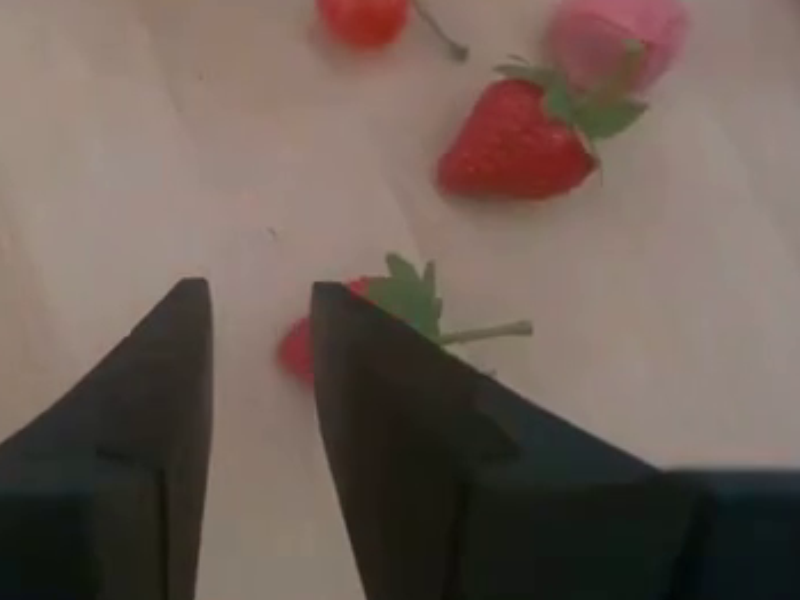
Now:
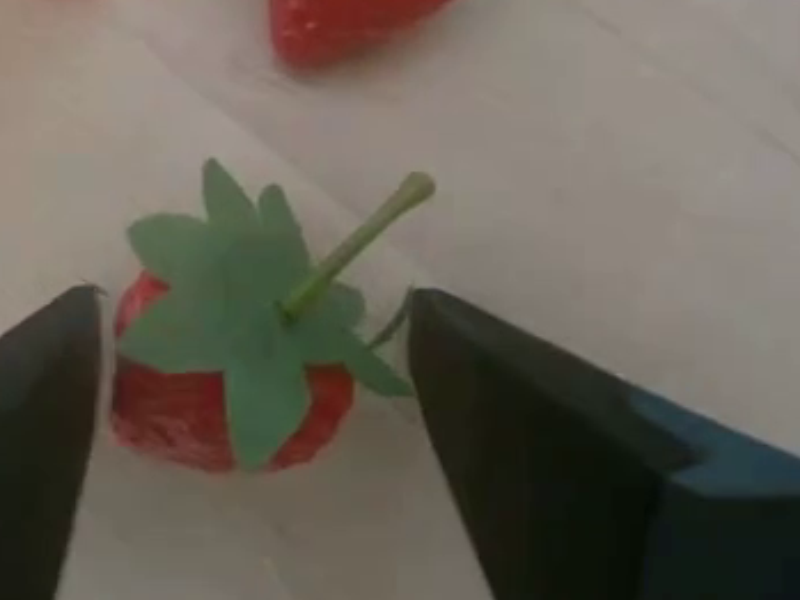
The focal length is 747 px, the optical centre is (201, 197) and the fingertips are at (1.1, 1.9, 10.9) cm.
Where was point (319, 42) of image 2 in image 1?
[468, 180]
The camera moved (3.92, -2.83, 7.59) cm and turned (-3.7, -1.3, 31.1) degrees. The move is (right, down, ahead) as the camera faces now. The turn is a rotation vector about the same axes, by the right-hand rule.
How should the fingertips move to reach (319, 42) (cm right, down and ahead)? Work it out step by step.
Match in image 1: (468, 180)
Lens distortion: small
Without the rotation = (468, 180) rotated by (3.7, 1.3, -31.1) degrees = (428, -9)
Shift in x = 428 - 319 = 109 px
Pixels from centre = 428 - 201 = 227 px
Depth = (focal length * move right - pixels from centre * move ahead) / shift = (747 * 3.92 - 227 * 7.59) / 109 = (2928.24 - 1722.93) / 109 = 1205.31 / 109 = 11.1 cm
Right of the camera = (x - centre x) * depth / focal length = (319 - 201) * 11.1 / 747 = 1.8 cm
Down from the camera = (y - centre y) * depth / focal length = (42 - 197) * 11.1 / 747 = -2.3 cm
From the fingertips = (right, down, depth) - fingertips = (1.8, -2.3, 11.1) - (1.1, 1.9, 10.9) = (0.7, -4.2, 0.2) cm
Would the fingertips close on that exact spot? no
